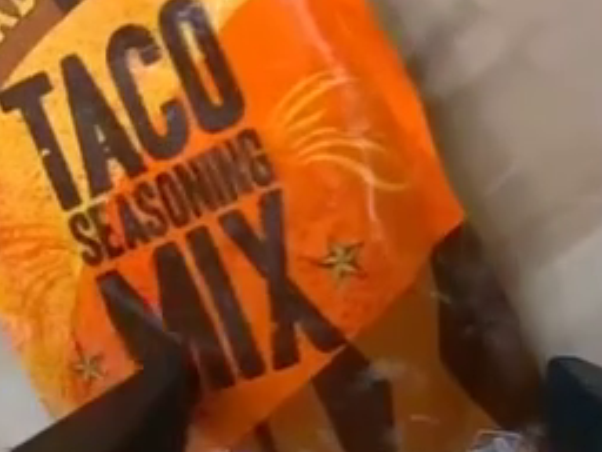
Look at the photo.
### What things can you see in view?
I can see a packet of taco seasoning mix and the dark tips of my gripper.

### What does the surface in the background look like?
It is a plain, pale grey-beige surface, too blurry to identify.

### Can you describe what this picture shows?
A close-up, slightly blurry view of an orange, yellow and brown packet labelled "Taco Seasoning Mix", with dark gripper fingers at the bottom edge.

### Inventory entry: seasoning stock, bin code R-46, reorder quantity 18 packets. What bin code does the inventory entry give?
R-46

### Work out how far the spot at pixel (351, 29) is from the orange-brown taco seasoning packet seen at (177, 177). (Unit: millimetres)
approximately 31 mm

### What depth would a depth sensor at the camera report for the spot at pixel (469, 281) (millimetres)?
approximately 104 mm

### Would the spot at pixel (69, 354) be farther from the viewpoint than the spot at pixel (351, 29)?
yes

